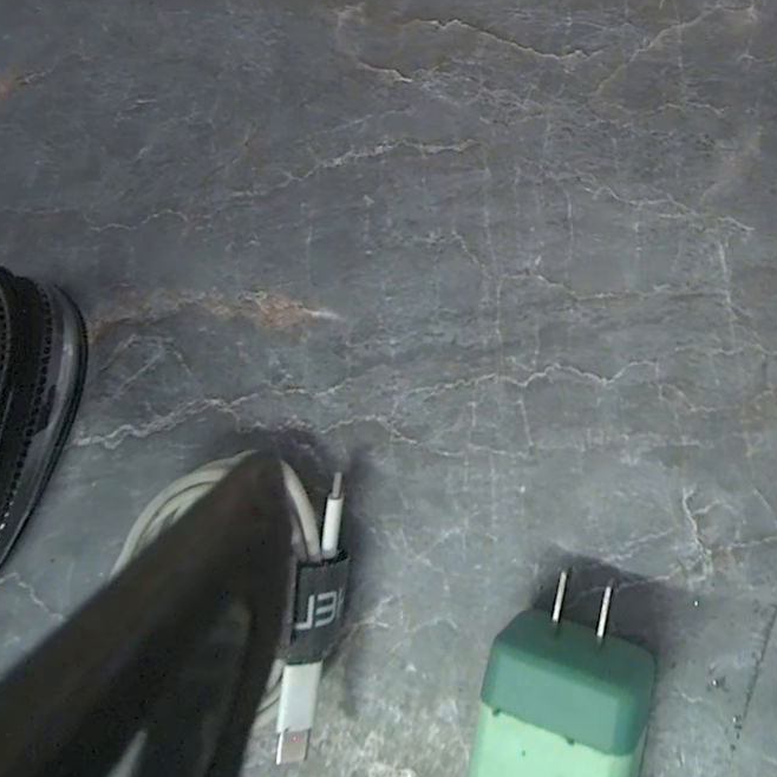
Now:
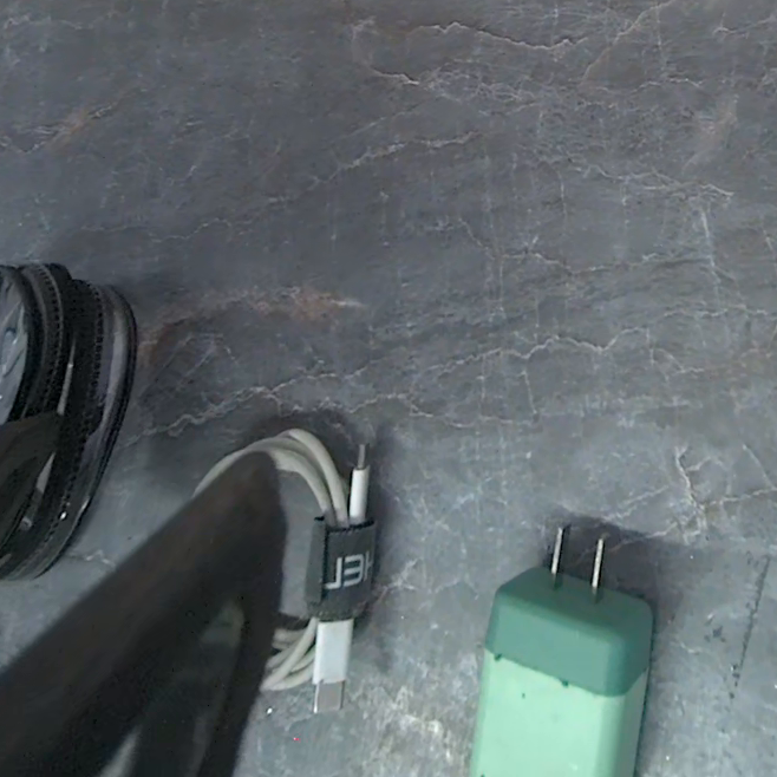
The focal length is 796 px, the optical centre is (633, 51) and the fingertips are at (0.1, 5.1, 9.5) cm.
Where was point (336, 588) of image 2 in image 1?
[306, 628]
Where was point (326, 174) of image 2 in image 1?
[301, 170]
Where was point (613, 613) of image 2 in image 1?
[619, 665]
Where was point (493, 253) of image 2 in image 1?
[490, 271]
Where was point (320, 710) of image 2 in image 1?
[282, 759]
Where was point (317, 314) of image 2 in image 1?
[285, 324]
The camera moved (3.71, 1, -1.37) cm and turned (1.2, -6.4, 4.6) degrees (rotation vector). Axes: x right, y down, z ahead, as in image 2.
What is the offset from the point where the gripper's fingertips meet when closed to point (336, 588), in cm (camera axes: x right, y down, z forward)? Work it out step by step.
Same point in image 1: (306, 628)
Lens distortion: small
Corrected for the turn = (306, 628) rotated by (-1.2, 6.4, -4.6) degrees = (448, 653)
Disparity in x = 448 - 336 = 112 px
Pixels from centre = 448 - 633 = -185 px
Depth = (focal length * move right - pixels from centre * move ahead) / disparity = (796 * 3.71 - (-185) * (-1.37)) / 112 = (2953.16 - 253.45) / 112 = 2699.71 / 112 = 24.1 cm
Right of the camera ~ -9.0 cm
Down from the camera ~ 15.2 cm
From the fingertips = (right, down, depth) - fingertips = (-9.0, 15.2, 24.1) - (0.1, 5.1, 9.5) = (-9.1, 10.1, 14.6) cm
Would closing now pinch that exact spot? no
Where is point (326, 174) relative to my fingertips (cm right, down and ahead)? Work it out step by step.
Same point in image 1: (301, 170)
Lens distortion: small
Corrected for the turn = (301, 170) rotated by (-1.2, 6.4, -4.6) degrees = (411, 204)
Disparity in x = 411 - 326 = 85 px
Pixels from centre = 411 - 633 = -222 px
Depth = (focal length * move right - pixels from centre * move ahead) / disparity = (796 * 3.71 - (-222) * (-1.37)) / 85 = (2953.16 - 304.14) / 85 = 2649.02 / 85 = 31.2 cm
Right of the camera ~ -12.1 cm
Down from the camera ~ 4.5 cm
From the fingertips = (right, down, depth) - fingertips = (-12.1, 4.5, 31.2) - (0.1, 5.1, 9.5) = (-12.2, -0.6, 21.7) cm
Would closing now pinch that exact spot? no
